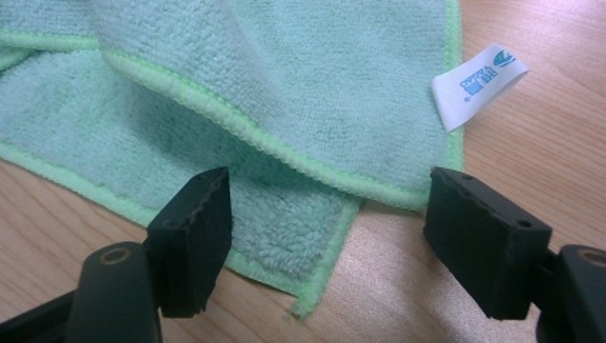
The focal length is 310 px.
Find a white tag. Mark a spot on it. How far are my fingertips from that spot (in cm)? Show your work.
Where the fingertips would meet: pixel (327, 189), depth ≈ 11.2 cm
White tag: pixel (466, 89), depth ≈ 10.4 cm
Ahead = object depth − fingertip depth = 10.4 − 11.2 = -0.8 cm
Right of the fingertips ≈ 4.6 cm
Down from the fingertips ≈ -3.4 cm
Distance = √(ahead² + right² + down²) = √((-0.8)² + 4.6² + (-3.4)²) = 5.8 cm
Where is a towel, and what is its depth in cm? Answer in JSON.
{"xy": [169, 89], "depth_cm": 7.7}
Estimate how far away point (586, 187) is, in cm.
11.1
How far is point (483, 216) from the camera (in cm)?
6.8
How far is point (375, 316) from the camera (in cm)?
9.3
